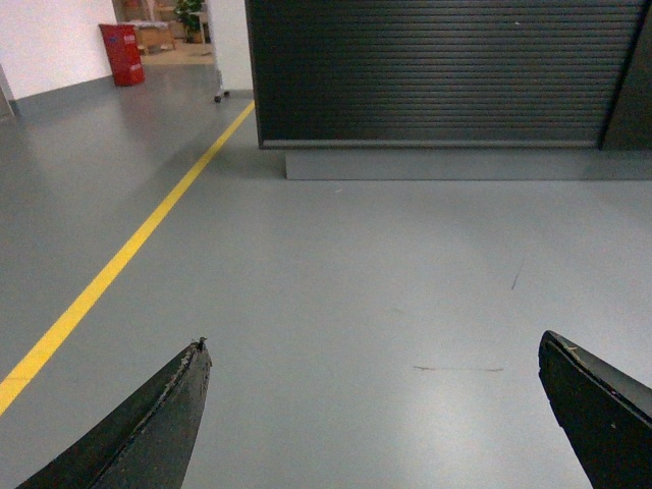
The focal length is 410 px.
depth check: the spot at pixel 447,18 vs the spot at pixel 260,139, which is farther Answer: spot at pixel 260,139
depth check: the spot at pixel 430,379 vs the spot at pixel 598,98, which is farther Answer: spot at pixel 598,98
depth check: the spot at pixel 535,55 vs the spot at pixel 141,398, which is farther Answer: spot at pixel 535,55
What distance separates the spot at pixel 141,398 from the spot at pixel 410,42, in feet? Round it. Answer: 5
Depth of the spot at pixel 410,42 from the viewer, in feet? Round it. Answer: 5
